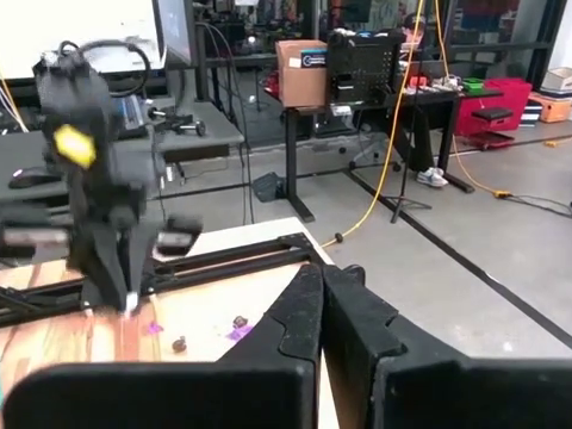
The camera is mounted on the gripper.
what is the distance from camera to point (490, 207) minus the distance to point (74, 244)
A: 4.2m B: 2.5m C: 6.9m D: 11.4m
B: 2.5m
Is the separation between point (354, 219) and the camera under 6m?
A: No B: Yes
B: Yes
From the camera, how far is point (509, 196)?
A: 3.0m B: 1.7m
A: 3.0m
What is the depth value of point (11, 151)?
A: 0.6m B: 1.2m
B: 1.2m
